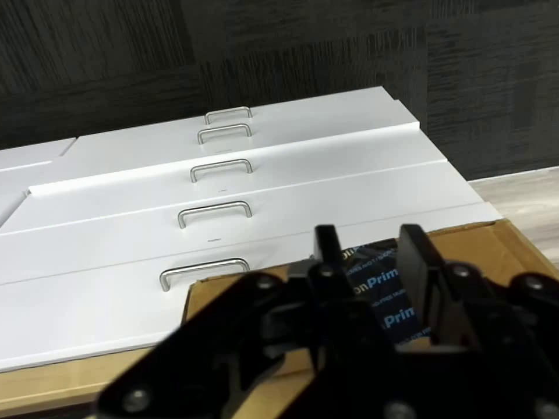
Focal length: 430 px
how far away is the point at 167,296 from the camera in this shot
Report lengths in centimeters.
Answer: 52.9 cm
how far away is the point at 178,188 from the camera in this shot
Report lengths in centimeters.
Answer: 77.6 cm
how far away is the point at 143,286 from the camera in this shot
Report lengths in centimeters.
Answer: 55.5 cm
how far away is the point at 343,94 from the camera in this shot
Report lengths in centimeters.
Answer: 107.7 cm
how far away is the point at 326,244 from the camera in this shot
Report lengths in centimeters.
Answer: 15.0 cm
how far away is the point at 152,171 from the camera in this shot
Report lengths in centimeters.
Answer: 85.3 cm
